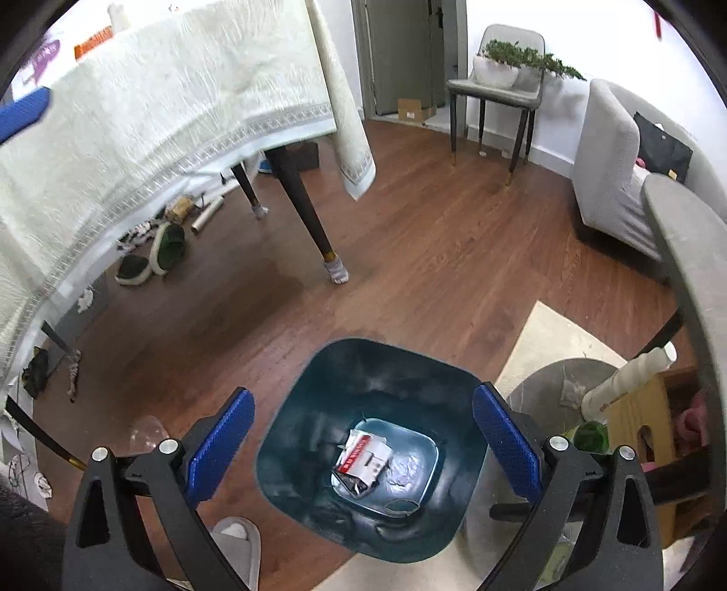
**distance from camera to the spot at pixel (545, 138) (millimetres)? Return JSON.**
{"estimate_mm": 1099}

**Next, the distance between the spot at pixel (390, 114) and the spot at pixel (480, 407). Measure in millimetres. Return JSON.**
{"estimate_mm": 2435}

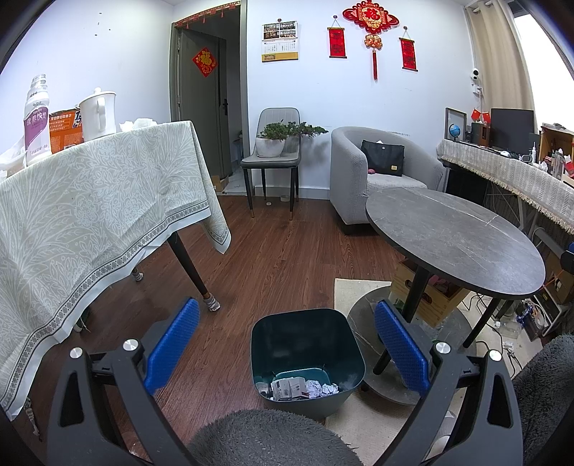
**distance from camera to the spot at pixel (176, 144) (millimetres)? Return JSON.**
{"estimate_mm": 476}

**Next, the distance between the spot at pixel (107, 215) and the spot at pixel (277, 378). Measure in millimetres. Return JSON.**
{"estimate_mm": 637}

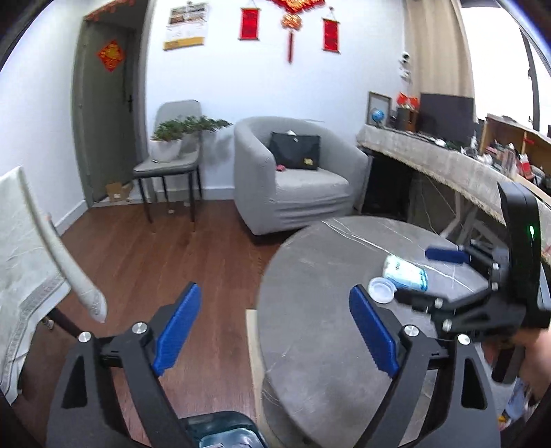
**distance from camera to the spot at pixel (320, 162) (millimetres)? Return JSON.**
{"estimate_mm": 1348}

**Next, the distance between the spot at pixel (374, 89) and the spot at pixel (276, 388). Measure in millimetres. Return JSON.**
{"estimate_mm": 1955}

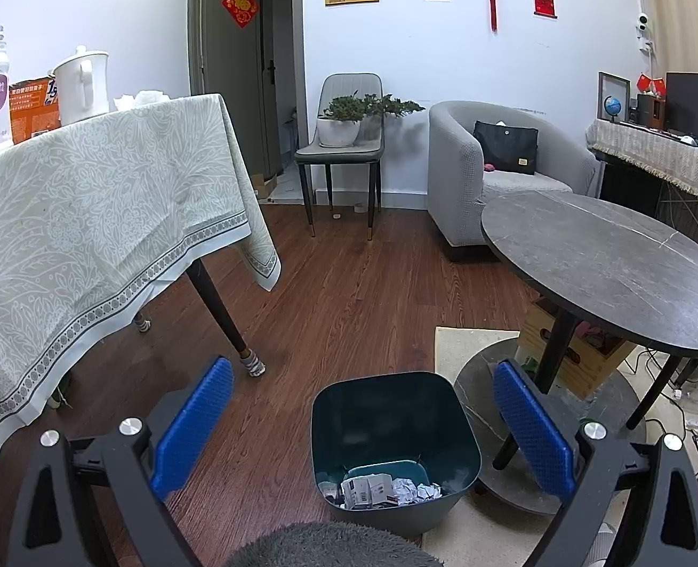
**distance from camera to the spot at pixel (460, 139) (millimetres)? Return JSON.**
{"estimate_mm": 1047}

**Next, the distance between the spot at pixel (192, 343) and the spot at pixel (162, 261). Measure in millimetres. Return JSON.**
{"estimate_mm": 645}

